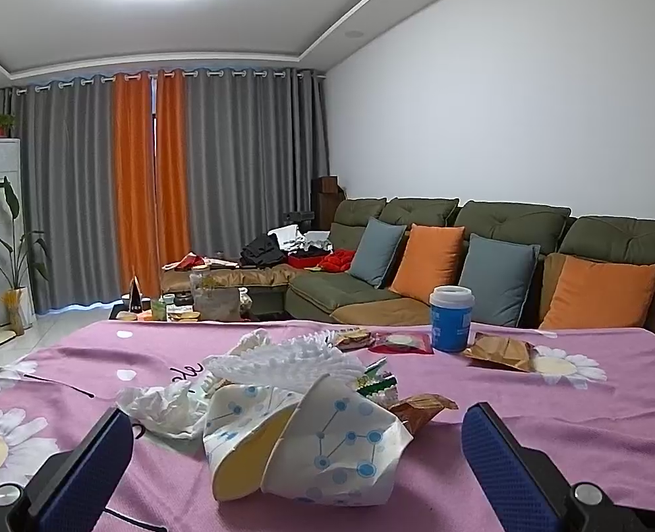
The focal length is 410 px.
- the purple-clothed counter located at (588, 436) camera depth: 27 cm
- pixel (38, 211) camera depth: 318 cm
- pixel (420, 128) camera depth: 279 cm
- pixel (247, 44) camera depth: 341 cm
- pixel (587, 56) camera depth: 143 cm
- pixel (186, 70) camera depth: 361 cm
